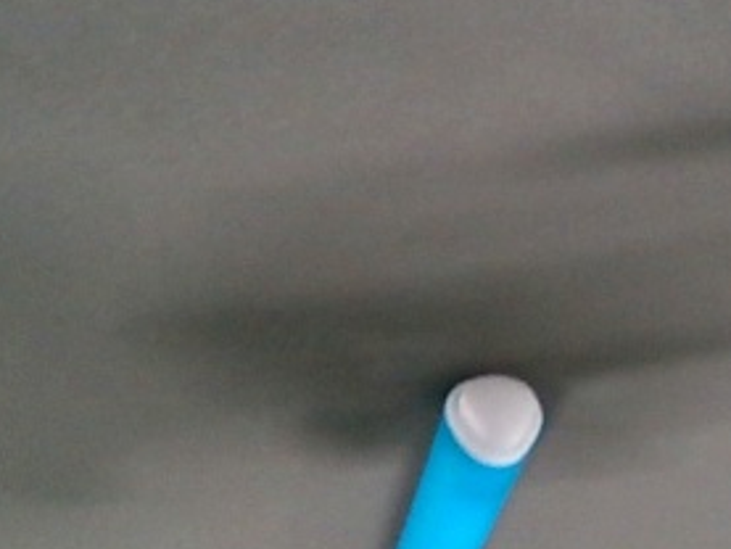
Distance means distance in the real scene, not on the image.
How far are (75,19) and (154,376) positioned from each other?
0.065 m

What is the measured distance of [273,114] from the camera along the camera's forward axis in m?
0.115

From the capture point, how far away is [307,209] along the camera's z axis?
0.127 meters

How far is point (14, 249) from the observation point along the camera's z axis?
0.134 meters

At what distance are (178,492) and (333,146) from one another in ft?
0.296

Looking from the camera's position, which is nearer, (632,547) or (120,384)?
(120,384)

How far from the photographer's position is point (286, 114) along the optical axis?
115 millimetres

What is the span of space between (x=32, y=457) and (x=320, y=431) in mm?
47

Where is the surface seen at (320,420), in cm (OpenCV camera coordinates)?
(-0.7, 2.3, 16.6)

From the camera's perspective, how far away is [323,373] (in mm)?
155

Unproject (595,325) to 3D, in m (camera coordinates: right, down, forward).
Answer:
(0.033, 0.007, 0.145)

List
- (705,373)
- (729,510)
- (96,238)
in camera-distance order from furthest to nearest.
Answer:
(729,510) > (705,373) > (96,238)

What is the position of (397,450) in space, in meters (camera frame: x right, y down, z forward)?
(0.006, 0.030, 0.174)

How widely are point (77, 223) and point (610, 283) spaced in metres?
0.068

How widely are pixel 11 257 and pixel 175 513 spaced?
2.87 inches

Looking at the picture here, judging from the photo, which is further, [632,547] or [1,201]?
[632,547]

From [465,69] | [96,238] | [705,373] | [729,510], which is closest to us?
[465,69]

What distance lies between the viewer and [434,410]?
0.164 m

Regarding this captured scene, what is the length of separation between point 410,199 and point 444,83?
19 mm

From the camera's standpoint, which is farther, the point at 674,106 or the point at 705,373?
the point at 705,373

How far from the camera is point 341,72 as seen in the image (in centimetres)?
10.9

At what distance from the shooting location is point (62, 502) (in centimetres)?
18.8

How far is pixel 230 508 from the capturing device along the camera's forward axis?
0.625 feet
